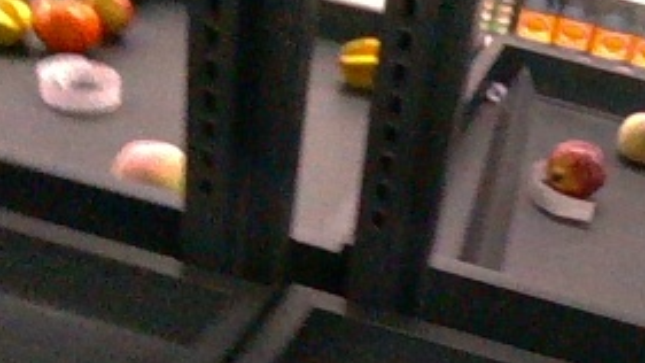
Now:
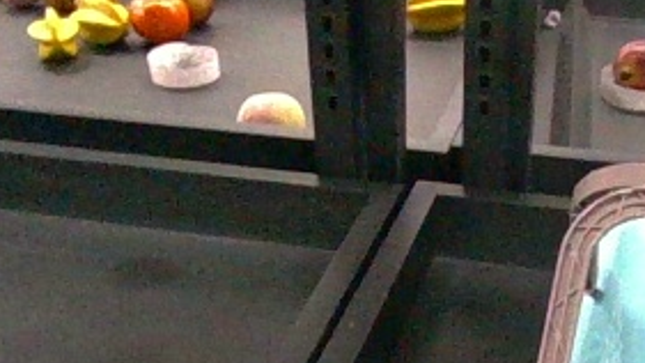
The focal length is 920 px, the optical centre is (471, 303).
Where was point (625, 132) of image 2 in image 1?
[547, 240]
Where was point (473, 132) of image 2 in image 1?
[364, 242]
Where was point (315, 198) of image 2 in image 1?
[173, 289]
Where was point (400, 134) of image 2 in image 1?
[283, 227]
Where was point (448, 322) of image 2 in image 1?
out of view
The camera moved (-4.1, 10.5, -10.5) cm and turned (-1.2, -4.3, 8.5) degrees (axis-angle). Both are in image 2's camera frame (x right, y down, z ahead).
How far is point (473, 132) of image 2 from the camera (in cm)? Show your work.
Same point in image 1: (364, 242)
Lens distortion: small
With the camera's turn undone = (364, 242) rotated by (1.2, 4.3, -8.5) degrees = (424, 234)
Shift in y = 234 − 132 = 102 px
Pixels from centre = 234 − 303 = -69 px
Depth = (focal length × move down − pixels from centre × move ahead) ÷ shift = (920 × 10.5 − (-69) × (-10.5)) ÷ 102 = (9660 − 724.5) ÷ 102 = 8935.5 ÷ 102 = 87.6 cm
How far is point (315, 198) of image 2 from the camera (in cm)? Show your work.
Same point in image 1: (173, 289)
Lens distortion: small
With the camera's turn undone = (173, 289) rotated by (1.2, 4.3, -8.5) degrees = (247, 309)
Shift in y = 309 − 198 = 111 px
Pixels from centre = 309 − 303 = 6 px
Depth = (focal length × move down − pixels from centre × move ahead) ÷ shift = (920 × 10.5 − 6 × (-10.5)) ÷ 111 = (9660 − (-63)) ÷ 111 = 9723 ÷ 111 = 87.6 cm
